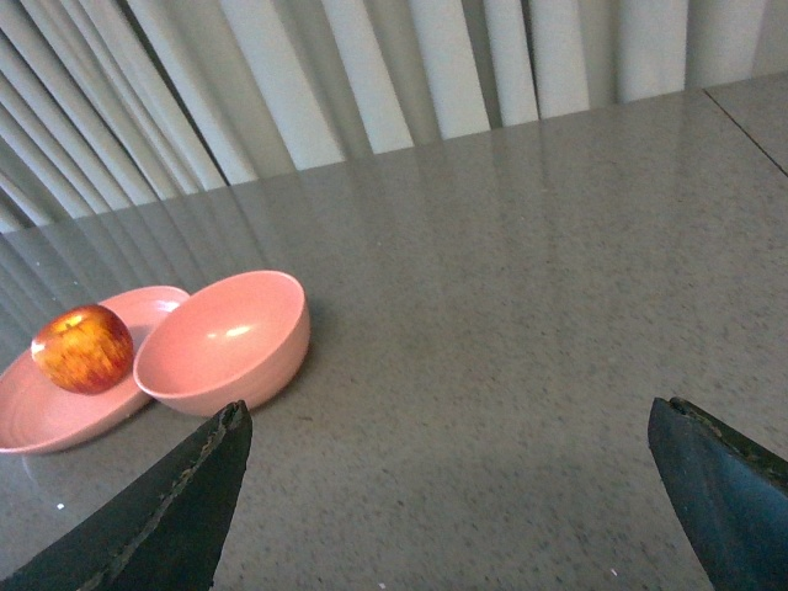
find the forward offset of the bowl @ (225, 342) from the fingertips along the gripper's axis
That'd be 268 millimetres.
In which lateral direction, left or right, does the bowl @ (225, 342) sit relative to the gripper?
The bowl @ (225, 342)? left.
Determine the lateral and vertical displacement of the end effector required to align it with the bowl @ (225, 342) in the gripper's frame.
It's 153 millimetres to the left and 171 millimetres down in the gripper's frame.
